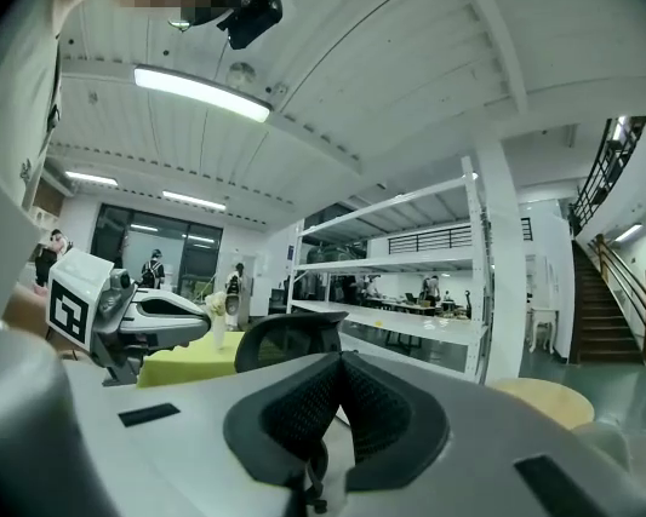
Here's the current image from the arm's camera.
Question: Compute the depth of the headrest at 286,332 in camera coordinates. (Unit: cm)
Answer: I'd estimate 44.2 centimetres.

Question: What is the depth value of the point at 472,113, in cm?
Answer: Maybe 113.9 centimetres.

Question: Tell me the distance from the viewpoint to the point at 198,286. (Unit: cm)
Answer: Roughly 457.9 centimetres.

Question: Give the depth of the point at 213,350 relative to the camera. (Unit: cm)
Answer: Approximately 101.3 centimetres.

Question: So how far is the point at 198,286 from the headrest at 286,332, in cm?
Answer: The distance is about 535.2 centimetres.

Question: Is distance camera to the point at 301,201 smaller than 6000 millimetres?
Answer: yep

